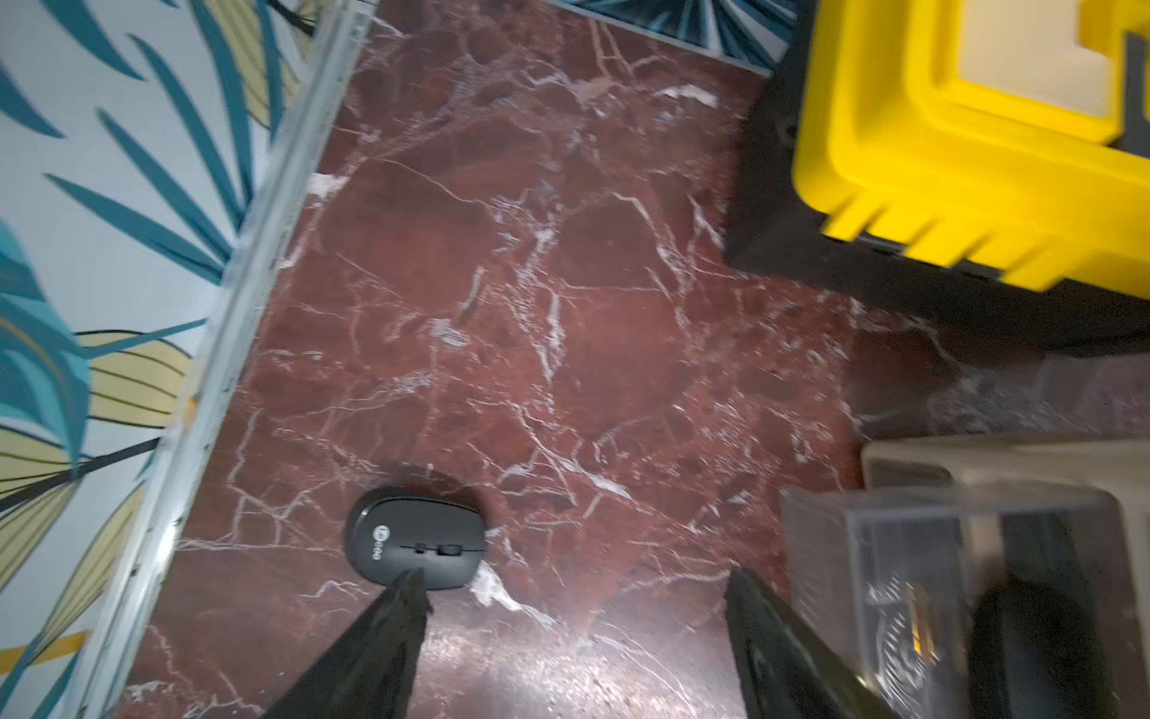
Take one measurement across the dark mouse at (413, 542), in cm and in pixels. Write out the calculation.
Real span ≈ 9.4 cm
Edges: (346, 525), (480, 560)
Apparent span = √((480 - 346)² + (560 - 525)²) = 138 px
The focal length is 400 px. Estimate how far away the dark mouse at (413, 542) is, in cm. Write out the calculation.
Depth = focal length · real span / apparent span = 400 · 9.4 / 138 = 27.2 cm
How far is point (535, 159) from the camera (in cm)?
34.2
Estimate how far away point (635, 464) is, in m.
0.318
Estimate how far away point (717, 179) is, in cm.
35.1
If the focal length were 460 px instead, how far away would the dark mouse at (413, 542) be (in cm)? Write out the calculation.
Depth = focal length · real span / apparent span = 460 · 9.4 / 138 = 31.3 cm
